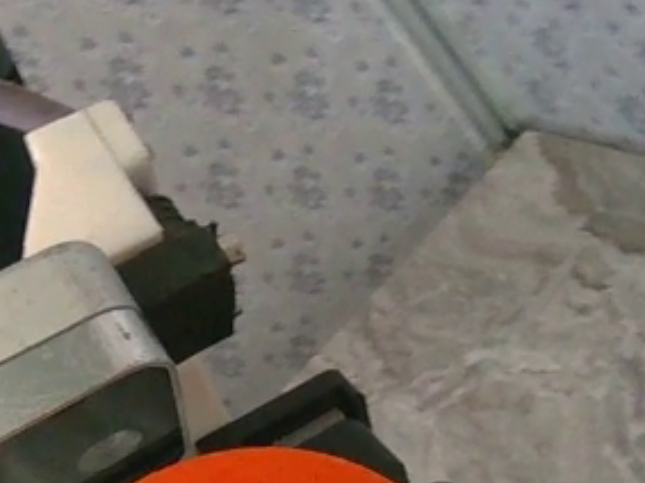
Question: what depth is the spot at (101, 144) at
In cm, please. Return JSON.
Answer: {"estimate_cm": 14.0}

Question: Which is the more faraway one, the spot at (39, 17) or the spot at (30, 361)? Return JSON.
Answer: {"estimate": "spot at (39, 17)"}

Question: If I'm looking through this camera, how far away is the spot at (267, 142) in cm? Return JSON.
Answer: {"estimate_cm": 83.9}

Question: Please report the distance between the lens and the spot at (306, 3). In cm, please. Return JSON.
Answer: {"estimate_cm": 82.0}

Question: The spot at (630, 5) closer than 40 cm to the lens? Return JSON.
Answer: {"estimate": false}

Question: Depth reading at the spot at (580, 415) in cm? Return JSON.
Answer: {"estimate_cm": 61.2}

Question: The spot at (580, 415) is how far from the spot at (39, 17) in cm? Return JSON.
Answer: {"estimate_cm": 51.6}

Question: Any idea how far the spot at (101, 144) is from the spot at (306, 3) in cm? Return JSON.
Answer: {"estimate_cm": 70.9}

